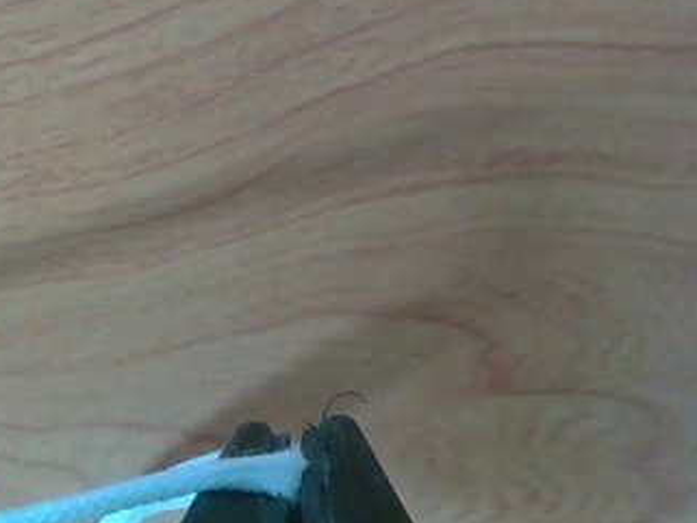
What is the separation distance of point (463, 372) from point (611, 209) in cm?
3.5

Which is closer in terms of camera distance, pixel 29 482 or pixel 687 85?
pixel 687 85

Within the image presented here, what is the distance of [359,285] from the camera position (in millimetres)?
144

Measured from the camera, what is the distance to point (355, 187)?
14.4 cm

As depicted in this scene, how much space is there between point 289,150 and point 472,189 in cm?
3.2

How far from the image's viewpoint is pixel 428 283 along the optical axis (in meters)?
0.142

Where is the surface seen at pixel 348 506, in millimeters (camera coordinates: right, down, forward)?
(0, 20, 72)

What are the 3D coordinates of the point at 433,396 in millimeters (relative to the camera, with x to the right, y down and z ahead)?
(13, 21, 141)

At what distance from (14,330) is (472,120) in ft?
0.299

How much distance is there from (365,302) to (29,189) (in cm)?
6.7

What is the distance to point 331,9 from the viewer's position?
0.145m

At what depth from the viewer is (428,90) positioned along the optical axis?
0.465 ft

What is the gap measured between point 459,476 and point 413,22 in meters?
0.074

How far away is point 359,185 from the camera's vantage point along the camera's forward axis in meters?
0.144

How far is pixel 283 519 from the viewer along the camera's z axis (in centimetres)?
7.5

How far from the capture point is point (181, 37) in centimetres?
15.0

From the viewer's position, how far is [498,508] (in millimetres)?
139

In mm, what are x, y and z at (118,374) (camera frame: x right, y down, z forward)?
(-41, 20, 152)

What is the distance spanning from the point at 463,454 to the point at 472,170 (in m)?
0.045
